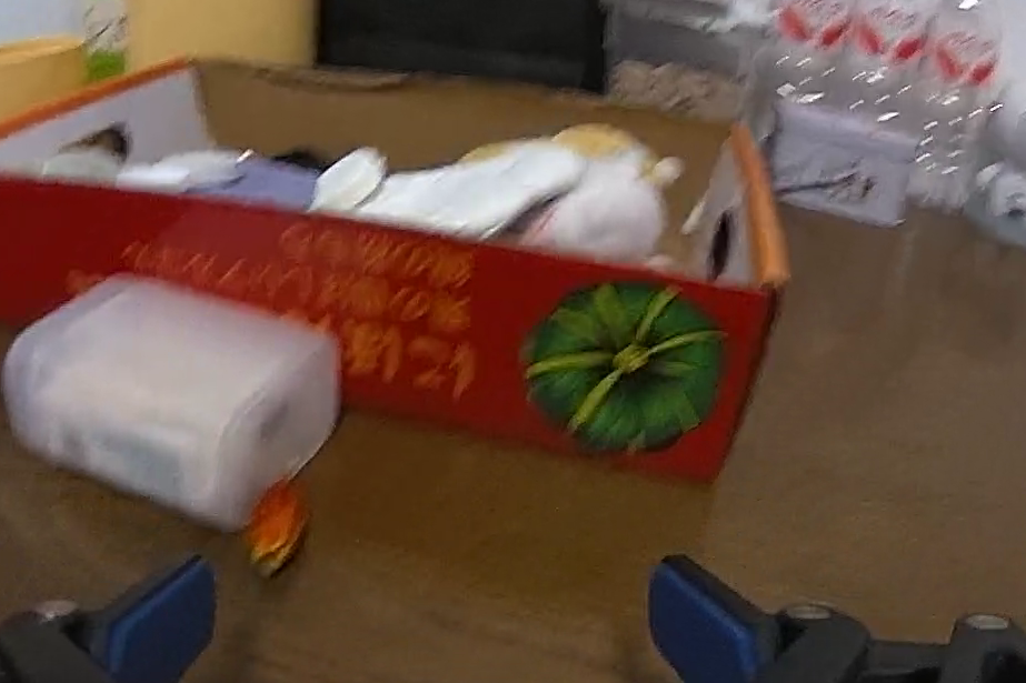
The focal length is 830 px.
Width across the small green pumpkin at (623, 364), please. Answer in a sentence. The real-world width of the small green pumpkin at (623, 364) is close to 5.9 cm.
Q: distance between the orange-red cardboard box at (567, 354) and the white plastic bottle at (963, 39)? Answer in a sentence. A straight line from the orange-red cardboard box at (567, 354) to the white plastic bottle at (963, 39) would be 50.5 cm long.
How far does the white plastic bottle at (963, 39) lie from the point of view of this shot? Answer in a sentence. The distance from the camera to the white plastic bottle at (963, 39) is 49.5 cm.
